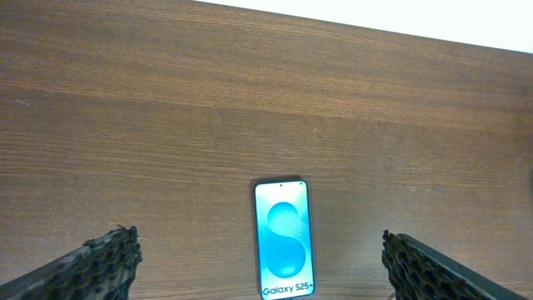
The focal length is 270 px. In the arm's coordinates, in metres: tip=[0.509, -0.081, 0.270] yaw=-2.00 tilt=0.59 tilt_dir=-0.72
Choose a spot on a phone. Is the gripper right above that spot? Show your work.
Phone: at (281, 196)
Where the gripper would land: (227, 196)
Offset right in the image ≈ 0.072 m
Offset up in the image ≈ 0.000 m
Image right, in the arm's axes = (cos(yaw), sin(yaw)) = (cos(-2.00), sin(-2.00)) = (-0.416, -0.909)
Image up, in the arm's axes = (-sin(yaw), cos(yaw)) = (0.909, -0.416)
Move = offset right × image right + offset up × image up = 0.072 × (-0.416, -0.909) + 0.000 × (0.909, -0.416) = (-0.030, -0.065) m
Goal = tip + move = (0.509, -0.081) + (-0.030, -0.065) = (0.479, -0.146) m
Length of the move = √((-0.030)² + (-0.065)²) = 0.072 m
Lined up (within 0.02 m)? 0.072 ≥ 0.02, so no
